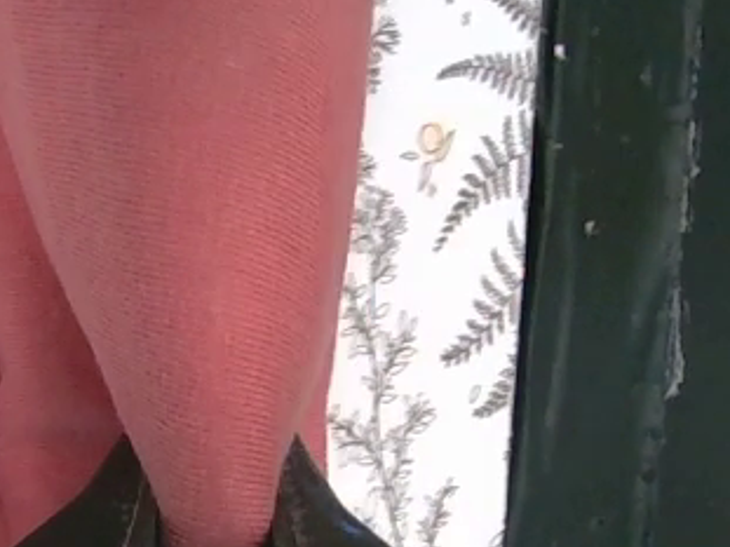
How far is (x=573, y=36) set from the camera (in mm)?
277

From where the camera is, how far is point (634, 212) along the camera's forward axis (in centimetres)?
29.6

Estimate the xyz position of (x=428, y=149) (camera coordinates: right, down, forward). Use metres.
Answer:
(0.015, -0.031, 0.238)

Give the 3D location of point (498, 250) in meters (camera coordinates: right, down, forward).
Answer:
(0.035, -0.006, 0.256)

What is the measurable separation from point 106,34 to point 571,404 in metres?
0.208

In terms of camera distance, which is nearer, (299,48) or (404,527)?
(299,48)

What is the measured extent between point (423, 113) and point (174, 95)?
14.0 cm

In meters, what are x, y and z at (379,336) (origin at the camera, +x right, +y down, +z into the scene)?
(0.003, 0.016, 0.228)

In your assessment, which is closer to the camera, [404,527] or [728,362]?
[404,527]

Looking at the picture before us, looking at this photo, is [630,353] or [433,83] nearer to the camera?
[433,83]

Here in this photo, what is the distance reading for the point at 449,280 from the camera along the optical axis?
0.244 meters

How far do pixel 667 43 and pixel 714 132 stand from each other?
3.7 centimetres

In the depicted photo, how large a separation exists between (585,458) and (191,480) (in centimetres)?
20.4

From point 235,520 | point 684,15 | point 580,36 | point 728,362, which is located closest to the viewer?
point 235,520

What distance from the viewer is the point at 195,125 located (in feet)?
0.338

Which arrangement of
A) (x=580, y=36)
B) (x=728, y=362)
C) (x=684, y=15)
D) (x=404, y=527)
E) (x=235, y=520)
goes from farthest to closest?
(x=728, y=362), (x=684, y=15), (x=580, y=36), (x=404, y=527), (x=235, y=520)

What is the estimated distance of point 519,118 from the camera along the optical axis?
0.856 ft

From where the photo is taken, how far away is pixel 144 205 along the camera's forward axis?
10.2 centimetres

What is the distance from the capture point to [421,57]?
0.236 meters

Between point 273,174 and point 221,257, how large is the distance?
12mm

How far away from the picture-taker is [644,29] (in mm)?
298

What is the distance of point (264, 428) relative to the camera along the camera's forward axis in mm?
105

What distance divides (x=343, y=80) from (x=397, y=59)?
117 millimetres
